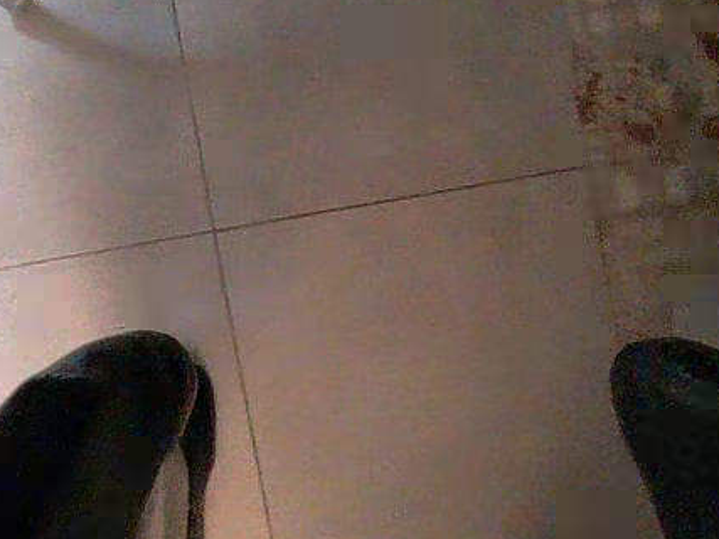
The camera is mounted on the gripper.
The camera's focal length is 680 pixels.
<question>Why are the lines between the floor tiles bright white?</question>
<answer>They aren't; the lines are dark.</answer>
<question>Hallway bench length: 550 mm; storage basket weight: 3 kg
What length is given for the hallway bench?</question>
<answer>The hallway bench is given as 550 mm long.</answer>
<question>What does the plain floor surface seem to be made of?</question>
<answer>It seems to be made of ceramic or stone tiles.</answer>
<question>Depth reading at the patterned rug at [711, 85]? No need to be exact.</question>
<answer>~0.71m</answer>
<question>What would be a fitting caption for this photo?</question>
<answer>Two dark gripper fingers hover over a tiled floor beside a patterned rug.</answer>
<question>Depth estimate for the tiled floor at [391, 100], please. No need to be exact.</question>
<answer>~0.65m</answer>
